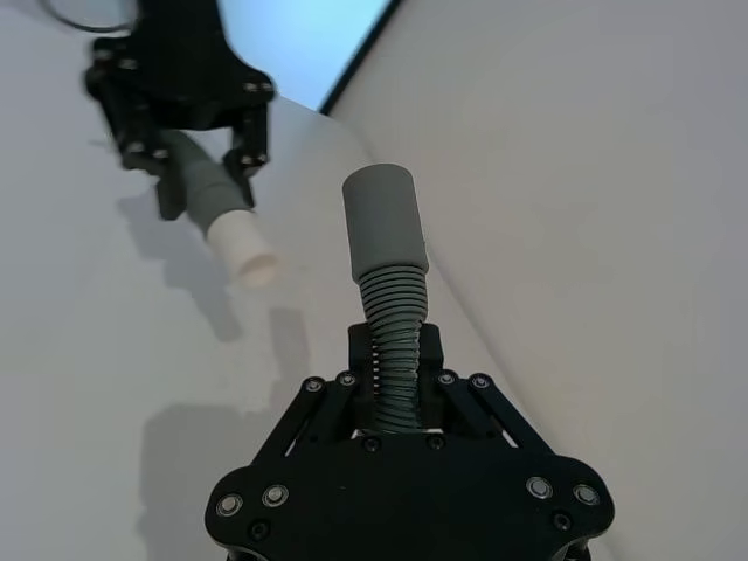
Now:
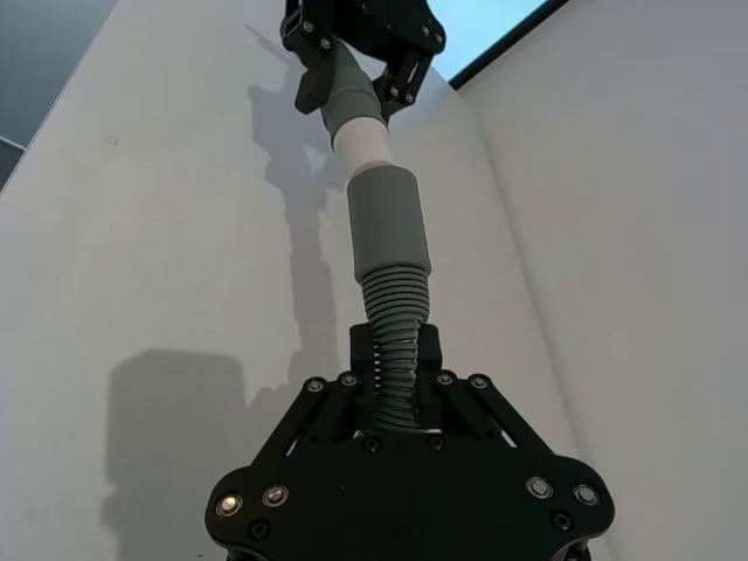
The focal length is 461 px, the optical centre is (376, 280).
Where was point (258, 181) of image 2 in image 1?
[132, 336]
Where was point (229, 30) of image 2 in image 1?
[56, 181]
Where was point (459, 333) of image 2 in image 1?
hidden
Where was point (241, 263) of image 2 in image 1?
[136, 438]
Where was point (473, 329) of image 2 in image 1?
hidden
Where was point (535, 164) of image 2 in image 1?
[419, 171]
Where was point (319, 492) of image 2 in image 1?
on the gripper
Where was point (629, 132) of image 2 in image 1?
[491, 123]
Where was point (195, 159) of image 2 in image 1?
[55, 348]
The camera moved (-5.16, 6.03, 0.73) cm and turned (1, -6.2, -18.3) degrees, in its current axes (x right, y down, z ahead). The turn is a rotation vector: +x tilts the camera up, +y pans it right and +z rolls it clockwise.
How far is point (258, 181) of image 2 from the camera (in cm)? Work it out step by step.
In image 1: (132, 336)
Lens distortion: small
Corrected for the turn = (132, 336) rotated by (-1, 6.2, 18.3) degrees = (186, 273)
Disparity in y = 273 − 181 = 92 px
Pixels from centre = 273 − 280 = -7 px
Depth = (focal length × move down − pixels from centre × move ahead) ÷ disparity = (461 × 6.03 − (-7) × 0.73) ÷ 92 = (2779.83 − (-5.11)) ÷ 92 = 2784.94 ÷ 92 = 30.3 cm
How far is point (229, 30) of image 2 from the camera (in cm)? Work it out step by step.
In image 1: (56, 181)
Lens distortion: small
Corrected for the turn = (56, 181) rotated by (-1, 6.2, 18.3) degrees = (167, 113)
Disparity in y = 113 − 30 = 83 px
Pixels from centre = 113 − 280 = -167 px
Depth = (focal length × move down − pixels from centre × move ahead) ÷ disparity = (461 × 6.03 − (-167) × 0.73) ÷ 83 = (2779.83 − (-121.91)) ÷ 83 = 2901.74 ÷ 83 = 35.0 cm
